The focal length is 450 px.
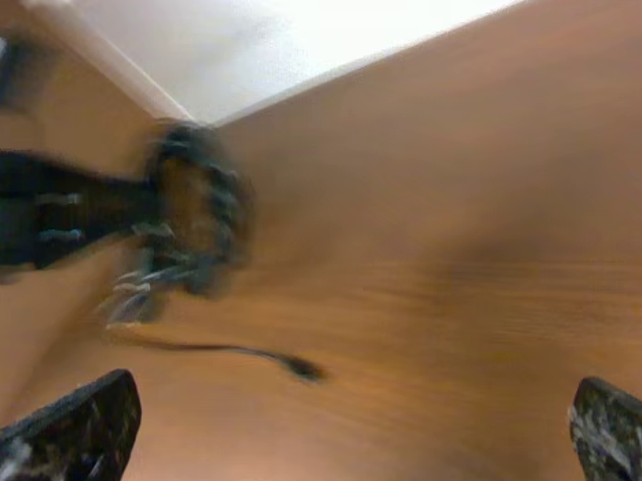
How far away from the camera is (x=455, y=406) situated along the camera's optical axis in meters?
0.281

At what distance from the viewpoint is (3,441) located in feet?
0.218

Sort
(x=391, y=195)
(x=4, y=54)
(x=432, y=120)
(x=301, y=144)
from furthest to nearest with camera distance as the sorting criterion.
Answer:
(x=301, y=144) → (x=432, y=120) → (x=391, y=195) → (x=4, y=54)

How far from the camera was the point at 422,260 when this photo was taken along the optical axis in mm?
374

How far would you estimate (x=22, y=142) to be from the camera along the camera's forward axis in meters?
0.859

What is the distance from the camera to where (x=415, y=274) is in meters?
0.370

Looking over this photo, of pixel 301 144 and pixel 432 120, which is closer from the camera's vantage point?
pixel 432 120

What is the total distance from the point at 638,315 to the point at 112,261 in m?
0.940

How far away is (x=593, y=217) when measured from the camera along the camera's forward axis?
28.9 cm

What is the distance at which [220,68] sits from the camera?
2.879ft

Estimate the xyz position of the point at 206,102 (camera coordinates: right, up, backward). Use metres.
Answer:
(-0.246, 0.301, -0.995)

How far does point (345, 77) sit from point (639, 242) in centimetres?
55.1

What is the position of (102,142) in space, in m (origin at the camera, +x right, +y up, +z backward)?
(-0.446, 0.202, -0.954)

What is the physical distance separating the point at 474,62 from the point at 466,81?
32 mm

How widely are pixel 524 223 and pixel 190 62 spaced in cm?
78.6

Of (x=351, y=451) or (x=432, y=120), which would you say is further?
(x=432, y=120)

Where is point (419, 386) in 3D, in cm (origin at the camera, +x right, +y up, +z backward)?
(7.0, -10.2, -30.6)

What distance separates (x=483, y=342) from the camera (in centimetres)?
29.3

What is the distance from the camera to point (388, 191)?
0.463 metres

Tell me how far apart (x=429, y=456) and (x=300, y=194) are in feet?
1.253

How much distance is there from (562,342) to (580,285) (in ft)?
0.132

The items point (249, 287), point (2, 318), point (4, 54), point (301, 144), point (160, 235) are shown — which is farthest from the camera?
point (2, 318)

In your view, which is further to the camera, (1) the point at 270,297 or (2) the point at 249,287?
(2) the point at 249,287
